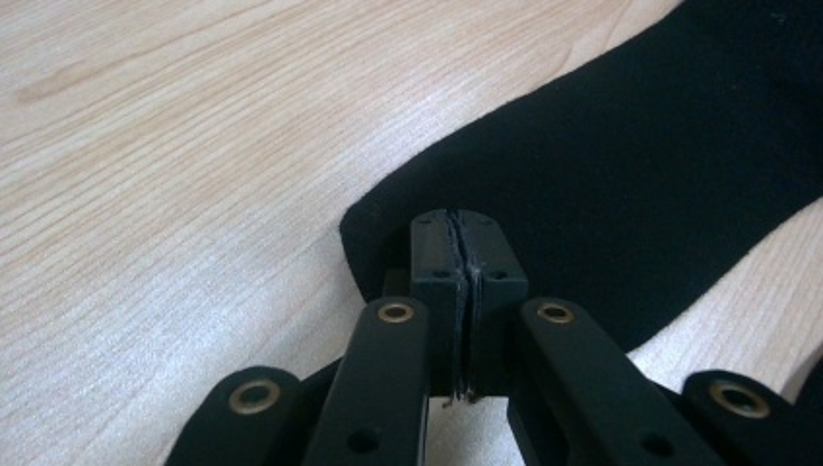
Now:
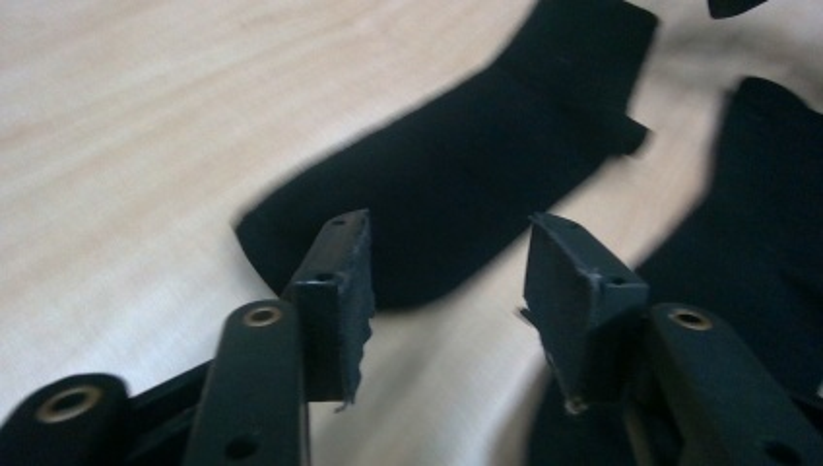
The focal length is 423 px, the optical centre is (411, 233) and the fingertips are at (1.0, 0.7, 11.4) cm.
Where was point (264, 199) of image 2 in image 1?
[371, 187]
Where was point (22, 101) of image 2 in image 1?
[58, 35]
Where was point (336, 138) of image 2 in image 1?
[465, 103]
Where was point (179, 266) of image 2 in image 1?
[277, 269]
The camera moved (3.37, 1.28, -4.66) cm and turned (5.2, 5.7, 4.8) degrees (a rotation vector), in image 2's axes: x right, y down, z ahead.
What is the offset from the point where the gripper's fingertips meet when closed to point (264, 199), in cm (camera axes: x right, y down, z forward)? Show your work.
In image 1: (371, 187)
Lens distortion: small
Corrected for the turn = (371, 187) rotated by (-5.2, -5.7, -4.8) degrees = (326, 230)
Shift in x = 326 − 264 = 62 px
Pixels from centre = 326 − 411 = -85 px
Depth = (focal length × move right − pixels from centre × move ahead) / shift = (423 × 3.37 − (-85) × (-4.66)) / 62 = (1425.51 − 396.1) / 62 = 1029.41 / 62 = 16.6 cm
Right of the camera = (x − centre x) × depth / focal length = (264 − 411) × 16.6 / 423 = -5.8 cm
Down from the camera = (y − centre y) × depth / focal length = (199 − 233) × 16.6 / 423 = -1.3 cm
From the fingertips = (right, down, depth) − fingertips = (-5.8, -1.3, 16.6) − (1.0, 0.7, 11.4) = (-6.8, -2.0, 5.2) cm
Between the fingers? no
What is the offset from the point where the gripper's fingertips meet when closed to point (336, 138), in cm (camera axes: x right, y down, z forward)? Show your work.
In image 1: (465, 103)
Lens distortion: small
Corrected for the turn = (465, 103) rotated by (-5.2, -5.7, -4.8) degrees = (413, 142)
Shift in x = 413 − 336 = 77 px
Pixels from centre = 413 − 411 = 2 px
Depth = (focal length × move right − pixels from centre × move ahead) / shift = (423 × 3.37 − 2 × (-4.66)) / 77 = (1425.51 − (-9.32)) / 77 = 1434.83 / 77 = 18.6 cm
Right of the camera = (x − centre x) × depth / focal length = (336 − 411) × 18.6 / 423 = -3.3 cm
Down from the camera = (y − centre y) × depth / focal length = (138 − 233) × 18.6 / 423 = -4.2 cm
From the fingertips = (right, down, depth) − fingertips = (-3.3, -4.2, 18.6) − (1.0, 0.7, 11.4) = (-4.3, -4.9, 7.2) cm
Between the fingers? no
